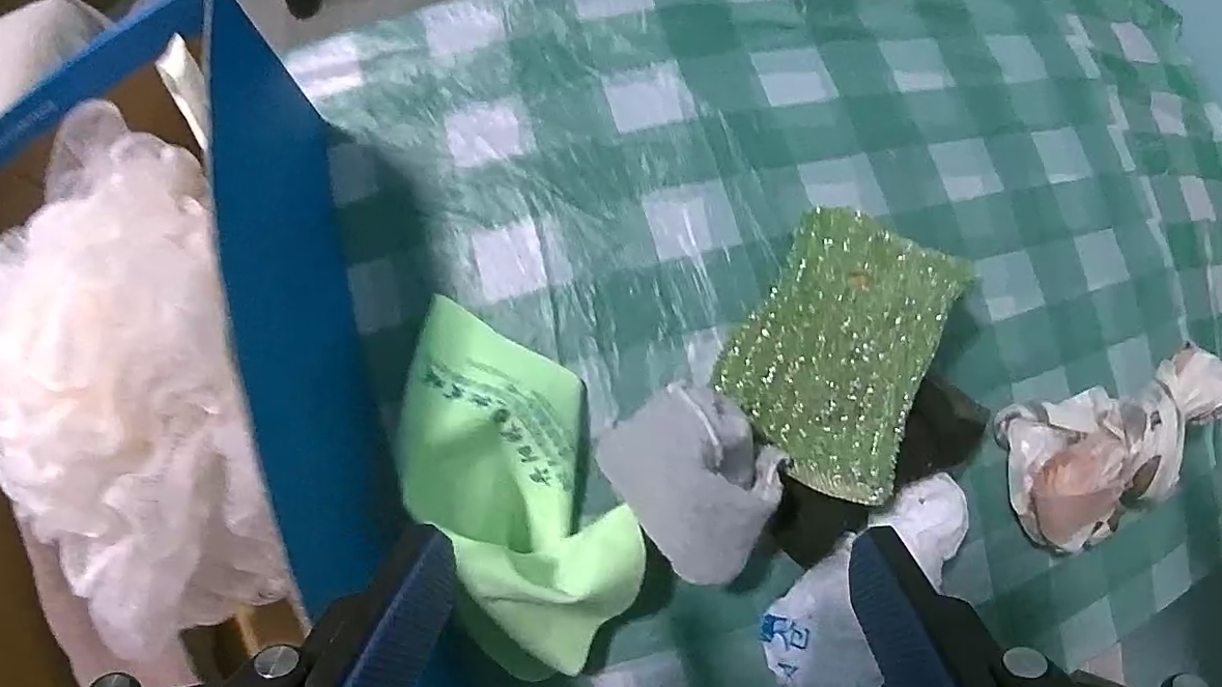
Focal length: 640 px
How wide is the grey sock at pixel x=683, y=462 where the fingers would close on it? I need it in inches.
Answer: About 2 in, judging by the image.
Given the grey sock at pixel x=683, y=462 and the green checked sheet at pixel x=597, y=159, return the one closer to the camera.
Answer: The grey sock sits closer.
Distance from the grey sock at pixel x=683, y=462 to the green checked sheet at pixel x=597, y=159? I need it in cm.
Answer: Around 13 cm.
